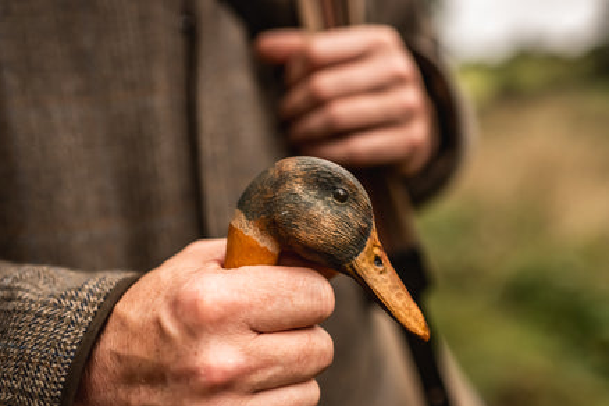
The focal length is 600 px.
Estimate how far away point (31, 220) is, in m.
0.30
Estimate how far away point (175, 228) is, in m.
0.33
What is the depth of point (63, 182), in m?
0.30
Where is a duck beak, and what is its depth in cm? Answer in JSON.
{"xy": [387, 287], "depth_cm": 22.9}
